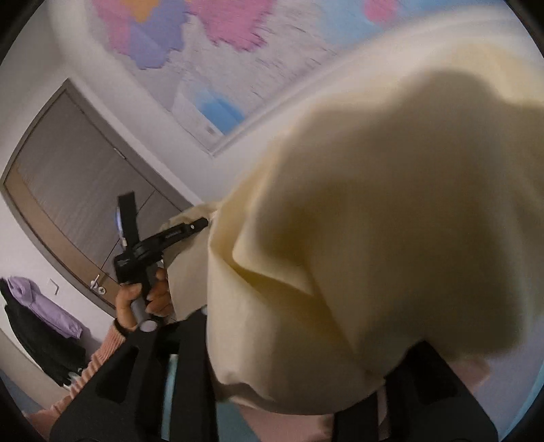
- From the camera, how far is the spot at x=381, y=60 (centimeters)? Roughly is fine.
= 14
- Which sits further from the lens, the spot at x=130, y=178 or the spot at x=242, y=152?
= spot at x=130, y=178
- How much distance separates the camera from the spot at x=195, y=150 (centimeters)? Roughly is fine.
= 56
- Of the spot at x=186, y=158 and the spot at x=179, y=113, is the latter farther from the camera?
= no
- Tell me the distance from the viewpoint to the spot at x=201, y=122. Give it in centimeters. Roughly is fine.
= 42
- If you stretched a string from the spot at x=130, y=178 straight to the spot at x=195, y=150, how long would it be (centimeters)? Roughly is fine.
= 66
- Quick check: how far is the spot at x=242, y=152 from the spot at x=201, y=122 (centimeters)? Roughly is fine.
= 12
